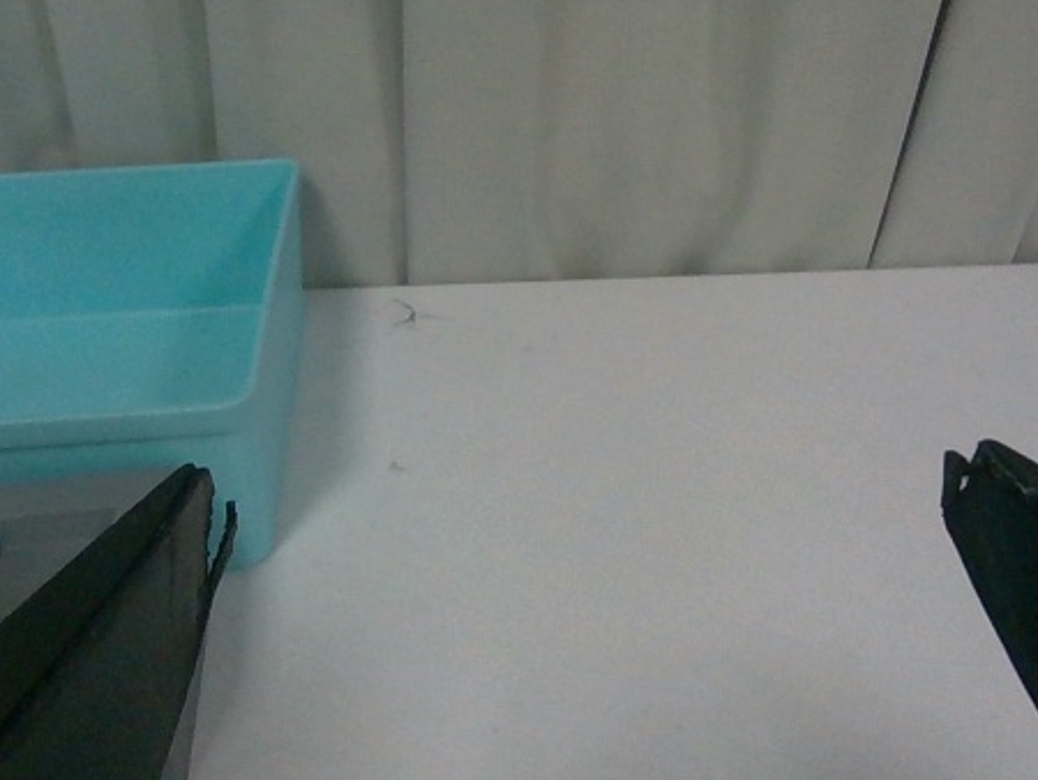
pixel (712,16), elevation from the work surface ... 7 in
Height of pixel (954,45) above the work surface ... 7 in
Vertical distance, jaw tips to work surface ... 11 in
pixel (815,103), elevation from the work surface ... 5 in
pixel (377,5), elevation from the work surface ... 8 in
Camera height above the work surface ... 13 in
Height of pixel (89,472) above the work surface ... 3 in
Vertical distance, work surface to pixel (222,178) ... 4 in
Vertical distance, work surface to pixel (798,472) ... 0 in
